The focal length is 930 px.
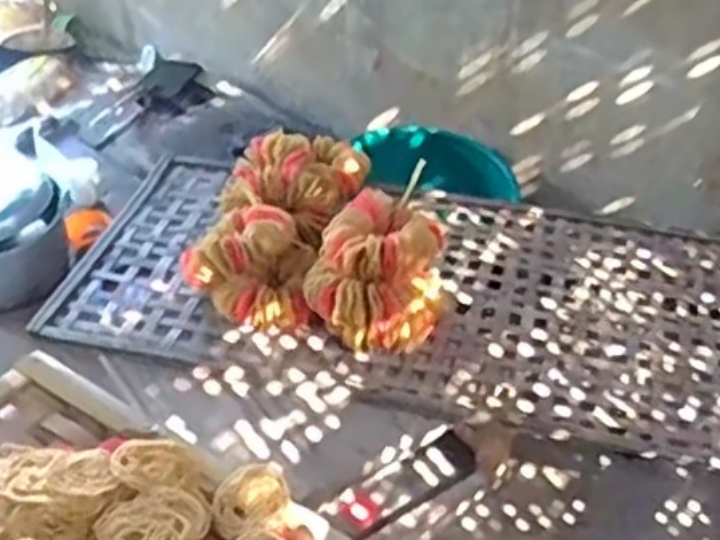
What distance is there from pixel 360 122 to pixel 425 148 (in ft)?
1.344

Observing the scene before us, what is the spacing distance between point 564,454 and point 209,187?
0.889 m

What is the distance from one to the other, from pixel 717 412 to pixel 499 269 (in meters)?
0.467

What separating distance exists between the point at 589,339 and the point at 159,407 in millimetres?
712

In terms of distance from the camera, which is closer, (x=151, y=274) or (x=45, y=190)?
(x=151, y=274)

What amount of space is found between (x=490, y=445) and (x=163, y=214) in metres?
0.787

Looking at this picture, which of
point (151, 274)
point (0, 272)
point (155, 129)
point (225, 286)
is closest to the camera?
point (225, 286)

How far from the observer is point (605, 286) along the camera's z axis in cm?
168.1

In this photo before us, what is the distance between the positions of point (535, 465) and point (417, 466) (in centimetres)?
22.4

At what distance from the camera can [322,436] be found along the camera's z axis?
1419mm

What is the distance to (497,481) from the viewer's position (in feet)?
5.592

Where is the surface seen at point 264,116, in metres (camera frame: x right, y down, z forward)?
(-0.261, -0.419, 2.559)

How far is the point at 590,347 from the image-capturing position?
5.088ft

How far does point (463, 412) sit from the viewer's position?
145.1cm

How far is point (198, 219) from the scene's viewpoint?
1846 millimetres

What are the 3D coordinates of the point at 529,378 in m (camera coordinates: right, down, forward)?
(0.274, 0.175, 1.498)

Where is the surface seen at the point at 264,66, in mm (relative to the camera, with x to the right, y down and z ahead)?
(-274, -583, 2687)

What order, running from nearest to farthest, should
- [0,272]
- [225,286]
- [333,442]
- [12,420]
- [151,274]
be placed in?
[12,420], [333,442], [225,286], [151,274], [0,272]

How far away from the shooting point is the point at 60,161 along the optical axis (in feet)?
7.998

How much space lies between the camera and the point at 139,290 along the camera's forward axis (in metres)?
1.688

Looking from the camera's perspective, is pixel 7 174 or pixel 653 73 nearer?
pixel 653 73

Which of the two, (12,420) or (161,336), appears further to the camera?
(161,336)

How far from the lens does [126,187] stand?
8.105 ft
